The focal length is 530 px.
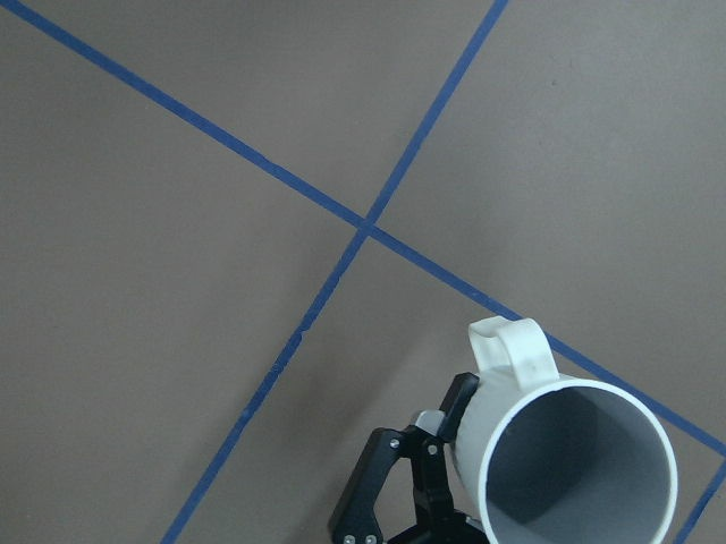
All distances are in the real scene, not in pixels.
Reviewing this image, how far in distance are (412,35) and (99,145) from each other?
0.266m

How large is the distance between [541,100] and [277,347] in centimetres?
30.2

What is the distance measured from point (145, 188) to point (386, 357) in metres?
0.239

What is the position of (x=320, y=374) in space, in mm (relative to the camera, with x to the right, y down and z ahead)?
(-36, 83, 440)

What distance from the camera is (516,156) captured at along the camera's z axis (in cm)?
44.3

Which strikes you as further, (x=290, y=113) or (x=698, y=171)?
(x=698, y=171)

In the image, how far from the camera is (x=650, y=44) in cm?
44.6

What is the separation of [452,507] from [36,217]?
1.233 feet

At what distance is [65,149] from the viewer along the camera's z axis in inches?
16.35

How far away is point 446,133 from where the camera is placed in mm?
438

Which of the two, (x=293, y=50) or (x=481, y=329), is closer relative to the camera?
(x=481, y=329)

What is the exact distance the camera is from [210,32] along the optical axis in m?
0.419

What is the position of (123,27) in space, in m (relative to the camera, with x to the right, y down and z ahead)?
(-0.189, -0.195, 0.414)

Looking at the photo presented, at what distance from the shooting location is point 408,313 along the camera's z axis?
443mm

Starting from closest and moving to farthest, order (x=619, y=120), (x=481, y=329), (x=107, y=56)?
(x=481, y=329) → (x=107, y=56) → (x=619, y=120)

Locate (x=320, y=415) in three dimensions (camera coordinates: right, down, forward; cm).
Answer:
(-3.6, 11.8, 44.2)

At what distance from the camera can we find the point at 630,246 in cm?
45.5

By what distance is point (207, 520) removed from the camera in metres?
0.439

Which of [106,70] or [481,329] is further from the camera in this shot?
[106,70]

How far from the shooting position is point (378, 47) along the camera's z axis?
43.0 cm

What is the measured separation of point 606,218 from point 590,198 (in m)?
0.022

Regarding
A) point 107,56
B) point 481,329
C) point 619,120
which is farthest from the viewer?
point 619,120

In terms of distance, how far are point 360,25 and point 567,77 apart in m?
0.179
